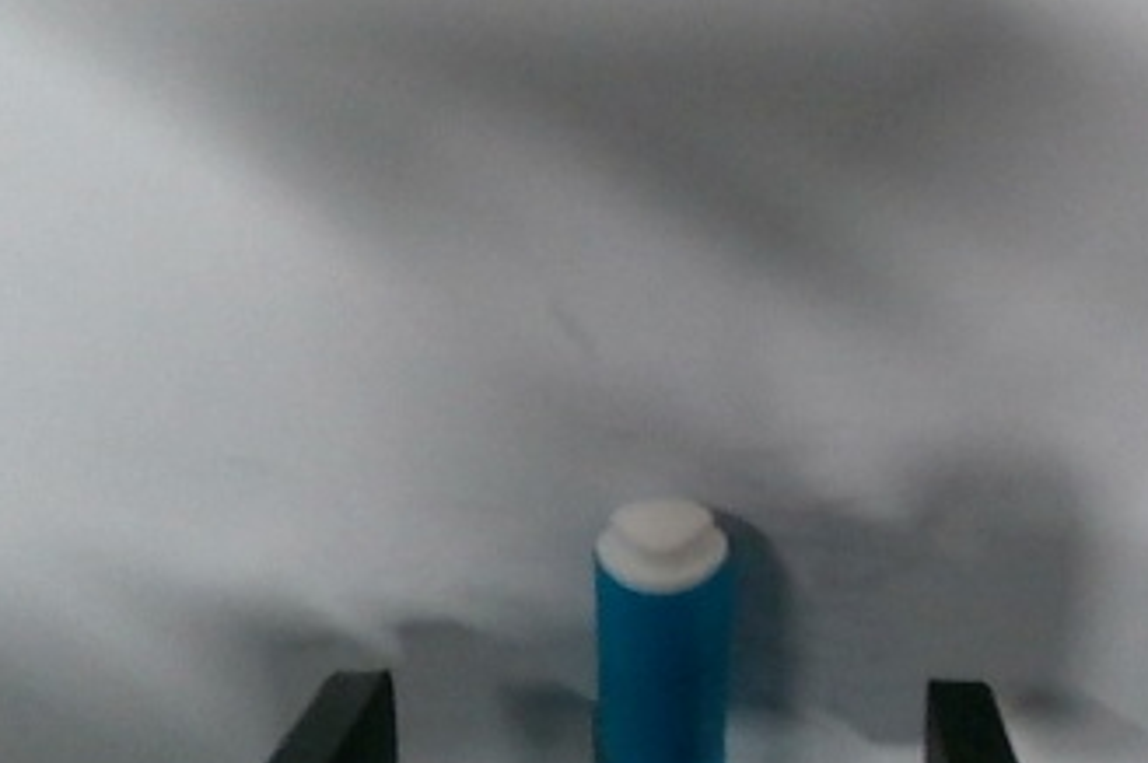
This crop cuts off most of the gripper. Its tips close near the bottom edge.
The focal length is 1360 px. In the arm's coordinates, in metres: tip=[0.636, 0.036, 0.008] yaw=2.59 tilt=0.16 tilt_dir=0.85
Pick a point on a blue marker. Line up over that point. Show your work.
Blue marker: pixel (659, 561)
Where the gripper would land: (668, 747)
Gap right in the image ≈ 0.001 m
Gap up in the image ≈ 0.027 m
Image right, in the arm's axes = (cos(yaw), sin(yaw)) = (cos(2.59), sin(2.59)) = (-0.852, 0.524)
Image up, in the arm's axes = (-sin(yaw), cos(yaw)) = (-0.524, -0.852)
Move = gap right * image right + gap up * image up = 0.001 * (-0.852, 0.524) + 0.027 * (-0.524, -0.852) = (-0.015, -0.022) m
Goal = tip + move = (0.636, 0.036) + (-0.015, -0.022) = (0.621, 0.014) m
Distance to move = sqrt((-0.015)^2 + (-0.022)^2) = 0.027 m
Lined up before the move (within 0.02 m)? 0.027 >= 0.02, so no
